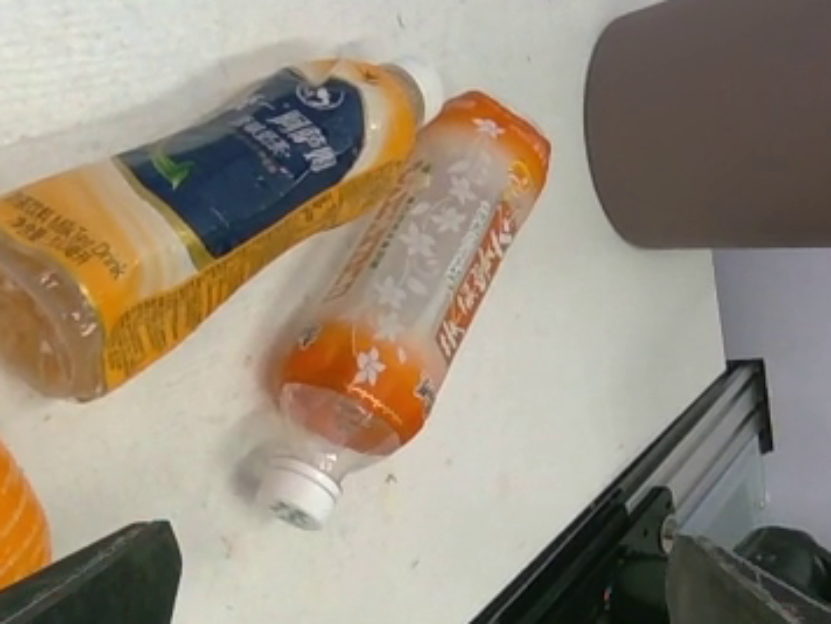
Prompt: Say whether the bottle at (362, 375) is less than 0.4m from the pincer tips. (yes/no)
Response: yes

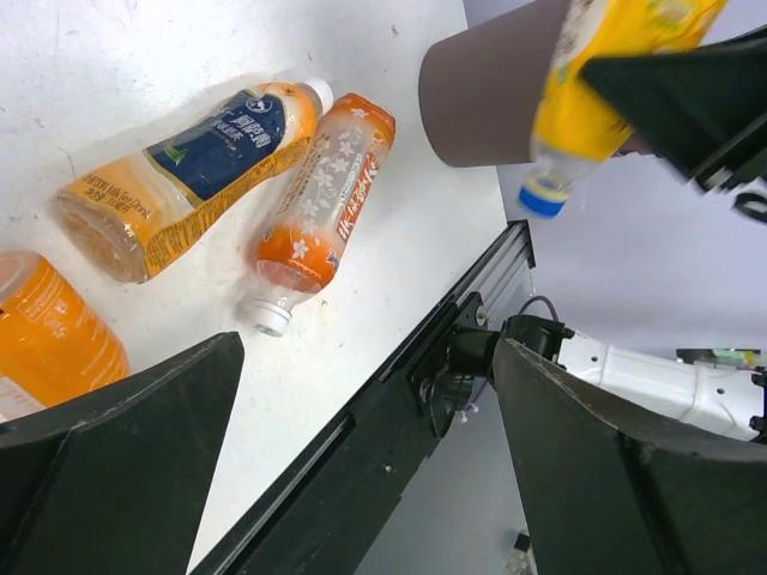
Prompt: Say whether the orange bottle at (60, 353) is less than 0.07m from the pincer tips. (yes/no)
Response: no

